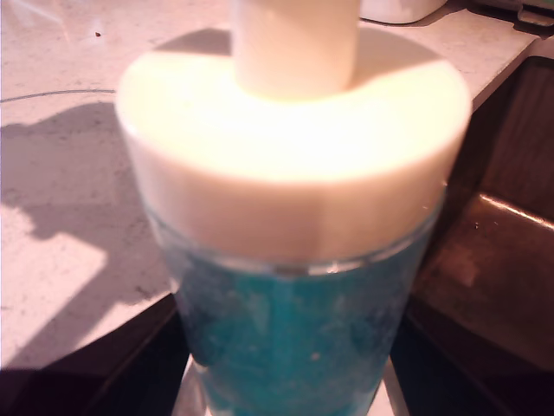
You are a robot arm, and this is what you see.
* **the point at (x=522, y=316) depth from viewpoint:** 15.9 inches
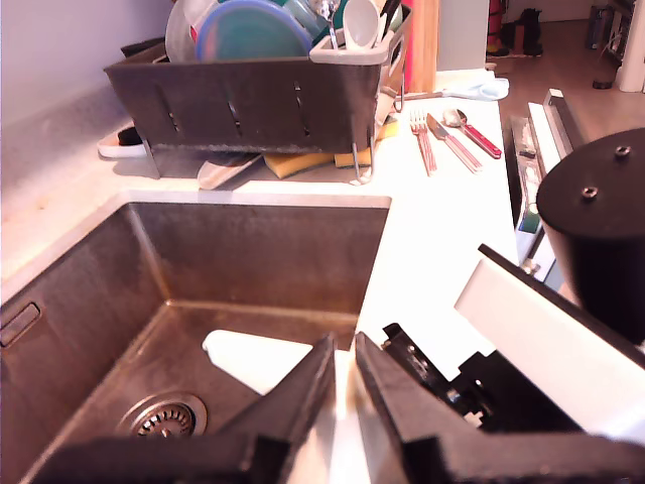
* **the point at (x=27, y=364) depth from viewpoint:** 19.6 inches
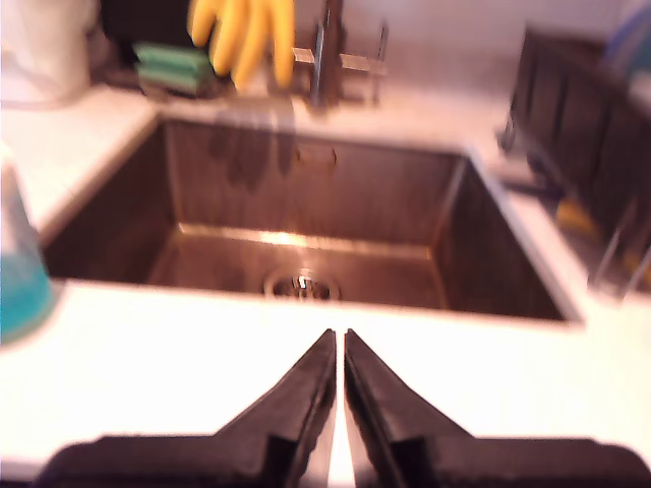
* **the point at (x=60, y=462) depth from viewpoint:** 2.1 inches
